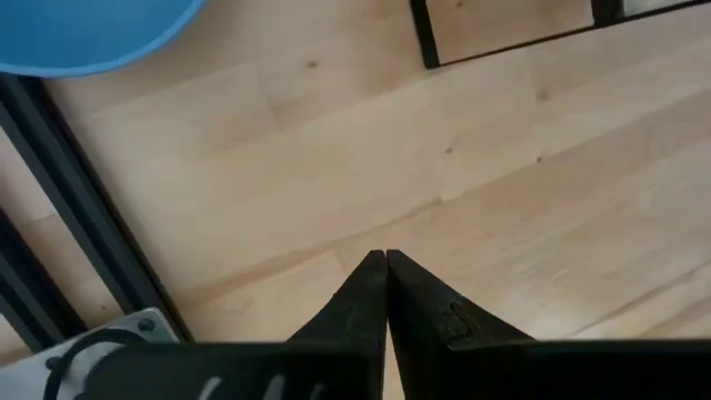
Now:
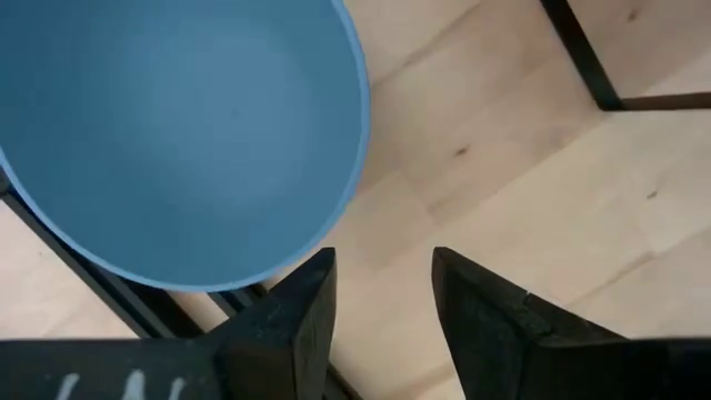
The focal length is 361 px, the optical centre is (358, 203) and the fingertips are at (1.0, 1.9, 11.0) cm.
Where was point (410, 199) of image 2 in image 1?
[256, 94]
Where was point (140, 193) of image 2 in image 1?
out of view
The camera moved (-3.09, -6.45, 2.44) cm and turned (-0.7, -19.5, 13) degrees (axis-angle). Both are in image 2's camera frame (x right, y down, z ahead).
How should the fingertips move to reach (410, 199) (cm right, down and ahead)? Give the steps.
Same point in image 1: (256, 94)
Lens distortion: small
With the camera's turn undone = (256, 94) rotated by (0.7, 19.5, -13) degrees = (359, 105)
Shift in y = 105 - 199 = -94 px
Pixels from centre = 105 - 203 = -98 px
Depth = (focal length * move down - pixels from centre * move ahead) / shift = (361 * (-6.45) - (-98) * 2.44) / (-94) = (-2328.45 - (-239.12)) / (-94) = -2089.33 / (-94) = 22.2 cm
Right of the camera = (x - centre x) * depth / focal length = (410 - 358) * 22.2 / 361 = 3.2 cm
Down from the camera = (y - centre y) * depth / focal length = (199 - 203) * 22.2 / 361 = -0.2 cm
From the fingertips = (right, down, depth) - fingertips = (3.2, -0.2, 22.2) - (1.0, 1.9, 11.0) = (2.2, -2.1, 11.2) cm
Between the fingers? no
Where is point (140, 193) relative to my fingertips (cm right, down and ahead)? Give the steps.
Same point in image 1: out of view, so can't triangulate
Depth by eye ≈ 19.6 cm
Right of the camera ≈ -12.0 cm
Down from the camera ≈ -0.5 cm
From the fingertips = (right, down, depth) - fingertips = (-12.0, -0.5, 19.6) - (1.0, 1.9, 11.0) = (-13.0, -2.4, 8.6) cm
Between the fingers? no
